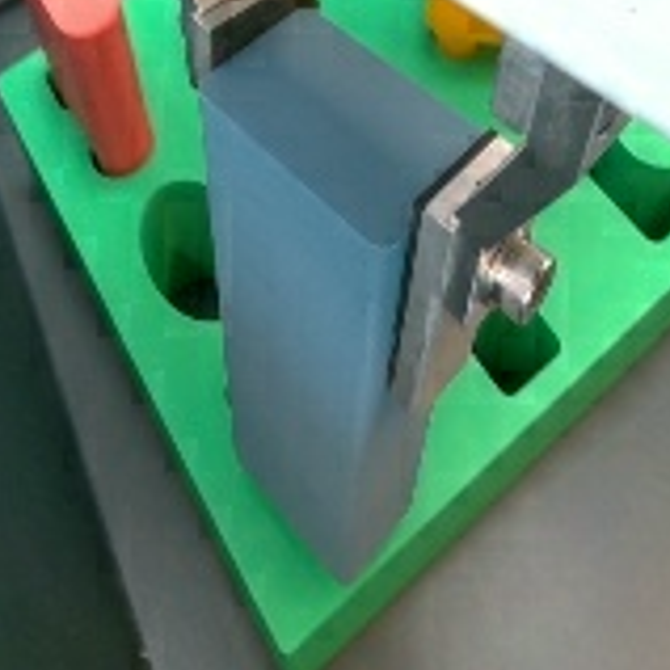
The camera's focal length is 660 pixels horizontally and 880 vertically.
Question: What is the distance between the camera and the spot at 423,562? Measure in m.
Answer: 0.242 m

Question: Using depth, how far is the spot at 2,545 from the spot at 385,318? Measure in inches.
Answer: 5.4 in

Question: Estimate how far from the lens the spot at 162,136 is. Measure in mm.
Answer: 274 mm

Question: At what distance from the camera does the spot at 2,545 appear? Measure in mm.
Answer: 190 mm

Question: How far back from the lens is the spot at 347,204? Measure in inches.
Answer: 4.8 in

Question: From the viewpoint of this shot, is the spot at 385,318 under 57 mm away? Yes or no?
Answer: no

